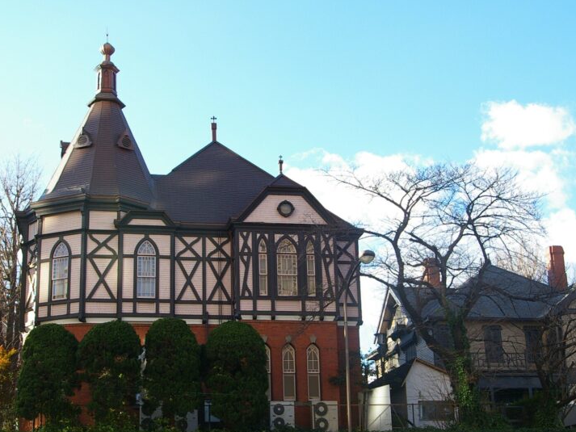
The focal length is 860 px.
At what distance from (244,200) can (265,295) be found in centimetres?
501

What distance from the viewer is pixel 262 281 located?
3278cm

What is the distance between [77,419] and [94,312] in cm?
587

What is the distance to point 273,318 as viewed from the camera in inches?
1278

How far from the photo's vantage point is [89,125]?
36.3 metres

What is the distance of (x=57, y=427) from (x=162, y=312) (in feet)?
24.2

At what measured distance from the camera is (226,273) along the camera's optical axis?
110ft

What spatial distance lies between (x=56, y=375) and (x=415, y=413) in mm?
13084

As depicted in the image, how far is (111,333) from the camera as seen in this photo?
2664 cm

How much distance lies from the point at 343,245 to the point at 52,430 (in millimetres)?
13964

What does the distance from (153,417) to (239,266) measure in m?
6.79

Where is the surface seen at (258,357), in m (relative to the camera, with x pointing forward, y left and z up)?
(27.55, 0.97, -4.57)

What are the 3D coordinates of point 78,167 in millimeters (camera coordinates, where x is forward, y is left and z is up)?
(34555, 8490, 1967)

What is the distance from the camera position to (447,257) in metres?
28.2

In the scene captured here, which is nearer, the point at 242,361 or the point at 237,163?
the point at 242,361

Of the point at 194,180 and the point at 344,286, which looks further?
the point at 194,180

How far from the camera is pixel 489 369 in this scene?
3482cm

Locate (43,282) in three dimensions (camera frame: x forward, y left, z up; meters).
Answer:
(32.65, 9.42, -2.55)

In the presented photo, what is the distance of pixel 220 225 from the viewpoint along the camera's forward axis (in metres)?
34.0

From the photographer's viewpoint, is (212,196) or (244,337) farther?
(212,196)

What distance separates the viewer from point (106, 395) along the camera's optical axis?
25.8 meters
